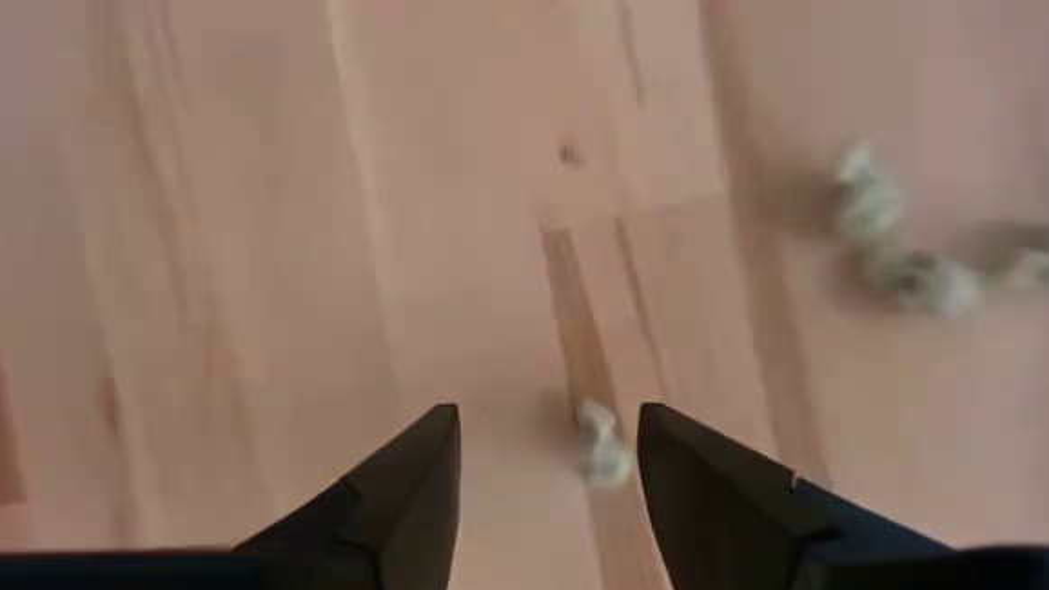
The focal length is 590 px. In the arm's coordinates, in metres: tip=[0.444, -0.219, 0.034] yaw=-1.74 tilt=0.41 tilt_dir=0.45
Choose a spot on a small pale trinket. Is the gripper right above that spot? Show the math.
Small pale trinket: at (599, 442)
Where the gripper would land: (581, 400)
Gap right in the picture ≈ 0.005 m
Gap up in the picture ≈ -0.009 m
Picture right, in the arm's axes = (cos(yaw), sin(yaw)) = (cos(-1.74), sin(-1.74)) = (-0.168, -0.986)
Picture up, in the arm's axes = (-sin(yaw), cos(yaw)) = (0.986, -0.168)
Move = gap right * picture right + gap up * picture up = 0.005 * (-0.168, -0.986) + (-0.009) * (0.986, -0.168) = (-0.010, -0.003) m
Goal = tip + move = (0.444, -0.219) + (-0.010, -0.003) = (0.434, -0.222) m
Length of the move = sqrt((-0.010)^2 + (-0.003)^2) = 0.010 m
Lined up (within 0.02 m)? 0.010 < 0.02, so yes
